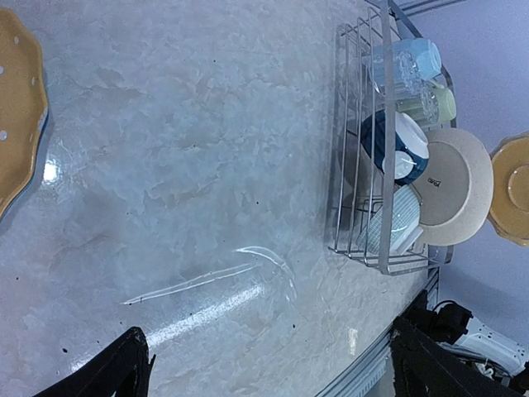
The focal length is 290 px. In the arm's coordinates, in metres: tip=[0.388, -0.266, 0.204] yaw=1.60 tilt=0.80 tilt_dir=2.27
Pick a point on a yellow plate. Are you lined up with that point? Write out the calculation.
Yellow plate: at (22, 98)
Where the gripper would land if lowered vertically: (134, 259)
Error right in the image ≈ -0.099 m
Error up in the image ≈ 0.126 m
Image right, in the arm's axes = (cos(yaw), sin(yaw)) = (cos(1.60), sin(1.60)) = (-0.029, 1.000)
Image up, in the arm's axes = (-sin(yaw), cos(yaw)) = (-1.000, -0.029)
Move = error right × image right + error up × image up = -0.099 × (-0.029, 1.000) + 0.126 × (-1.000, -0.029) = (-0.123, -0.103) m
New position = tip + move = (0.388, -0.266) + (-0.123, -0.103) = (0.265, -0.369) m
Length of the move = √((-0.123)² + (-0.103)²) = 0.160 m
Lined up (within 0.02 m)? 0.160 ≥ 0.02, so no
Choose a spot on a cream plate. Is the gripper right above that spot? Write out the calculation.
Cream plate: at (455, 186)
Where the gripper would land if lowered vertically: (134, 259)
Error right in the image ≈ 0.393 m
Error up in the image ≈ 0.066 m
Image right, in the arm's axes = (cos(yaw), sin(yaw)) = (cos(1.60), sin(1.60)) = (-0.029, 1.000)
Image up, in the arm's axes = (-sin(yaw), cos(yaw)) = (-1.000, -0.029)
Move = error right × image right + error up × image up = 0.393 × (-0.029, 1.000) + 0.066 × (-1.000, -0.029) = (-0.077, 0.391) m
New position = tip + move = (0.388, -0.266) + (-0.077, 0.391) = (0.311, 0.125) m
Length of the move = √((-0.077)² + 0.391²) = 0.399 m
Lined up (within 0.02 m)? 0.399 ≥ 0.02, so no
